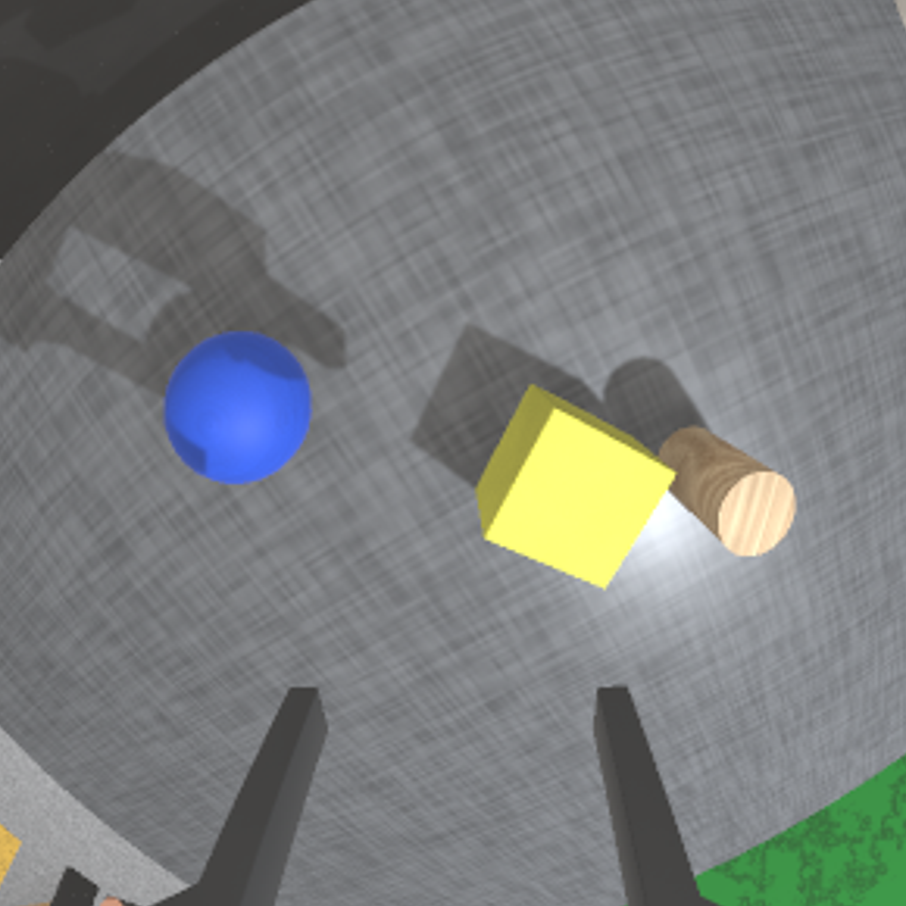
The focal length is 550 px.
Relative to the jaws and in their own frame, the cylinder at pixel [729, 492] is 90 millimetres right, 24 millimetres up and 78 millimetres forward.
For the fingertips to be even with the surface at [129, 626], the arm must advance 117 millimetres.
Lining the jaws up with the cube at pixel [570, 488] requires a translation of 34 millimetres right and 22 millimetres up.
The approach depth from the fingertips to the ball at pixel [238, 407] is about 71 millimetres.
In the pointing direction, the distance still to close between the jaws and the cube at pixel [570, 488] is 85 millimetres.
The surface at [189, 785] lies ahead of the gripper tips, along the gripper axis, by 117 millimetres.
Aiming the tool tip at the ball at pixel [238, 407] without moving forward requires 73 millimetres left and 57 millimetres up.
